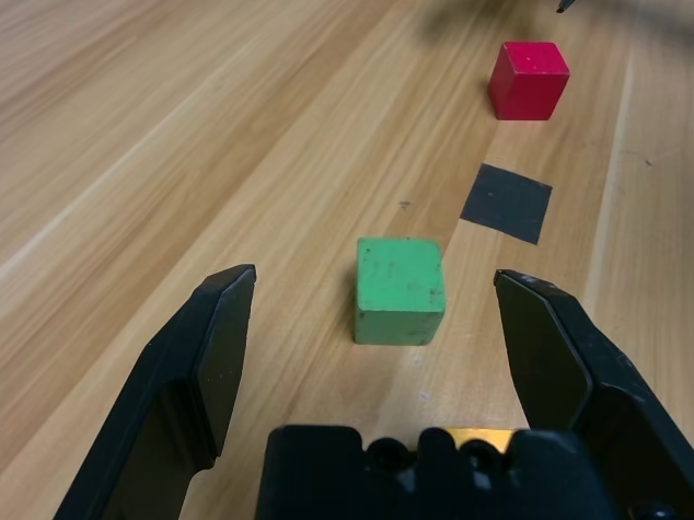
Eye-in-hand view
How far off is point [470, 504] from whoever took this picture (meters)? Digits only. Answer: 0.055
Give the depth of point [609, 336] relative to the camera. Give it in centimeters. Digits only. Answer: 22.3
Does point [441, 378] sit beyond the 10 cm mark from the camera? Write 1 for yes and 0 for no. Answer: 1
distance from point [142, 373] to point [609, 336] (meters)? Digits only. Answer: 0.229
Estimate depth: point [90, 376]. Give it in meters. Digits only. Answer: 0.212
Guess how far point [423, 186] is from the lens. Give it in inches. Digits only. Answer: 11.2
